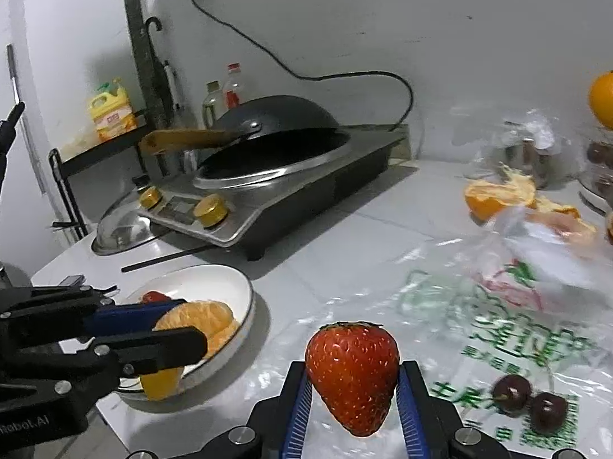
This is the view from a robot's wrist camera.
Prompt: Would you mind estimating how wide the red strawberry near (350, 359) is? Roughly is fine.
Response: 3 centimetres

